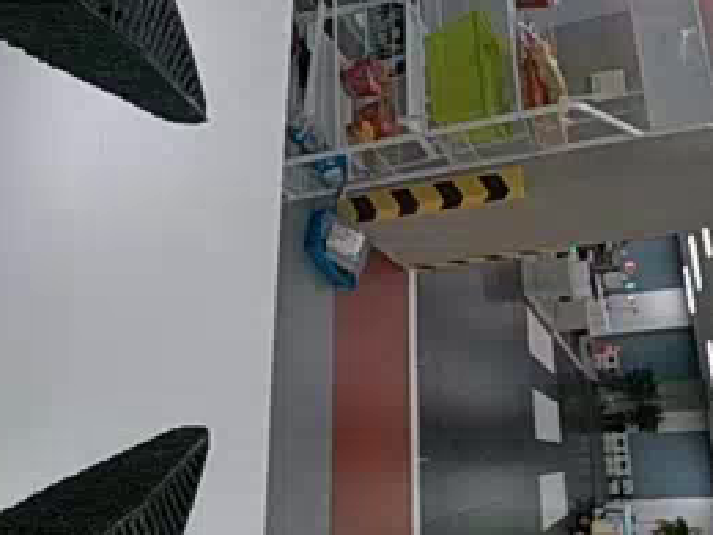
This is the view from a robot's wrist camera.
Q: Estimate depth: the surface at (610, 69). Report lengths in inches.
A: Roughly 87.6in.
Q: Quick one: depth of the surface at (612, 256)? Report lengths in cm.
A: About 985.2cm from the camera.
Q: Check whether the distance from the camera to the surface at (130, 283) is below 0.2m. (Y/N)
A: N
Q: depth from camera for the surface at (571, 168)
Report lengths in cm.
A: The depth is 221.5cm.
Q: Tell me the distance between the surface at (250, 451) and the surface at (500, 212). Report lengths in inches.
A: 85.6in or so.
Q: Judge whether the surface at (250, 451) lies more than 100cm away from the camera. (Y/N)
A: N
